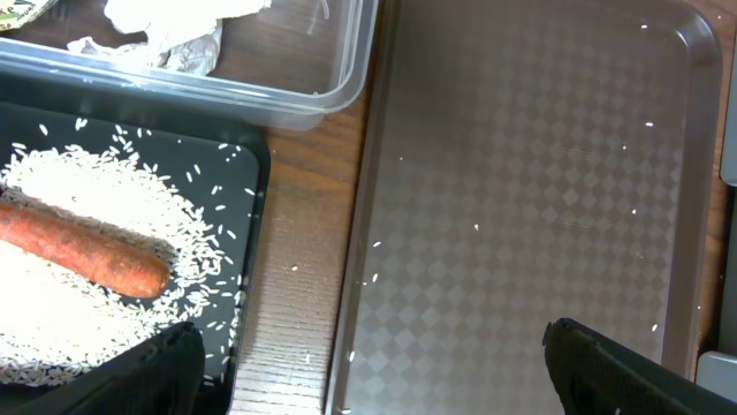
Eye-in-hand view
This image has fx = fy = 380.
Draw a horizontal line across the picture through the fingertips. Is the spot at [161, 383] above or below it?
below
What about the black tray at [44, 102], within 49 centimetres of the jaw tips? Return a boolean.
true
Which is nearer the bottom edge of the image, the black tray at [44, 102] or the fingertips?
the fingertips
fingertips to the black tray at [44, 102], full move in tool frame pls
left: 19.6 centimetres, up: 3.2 centimetres, forward: 15.7 centimetres
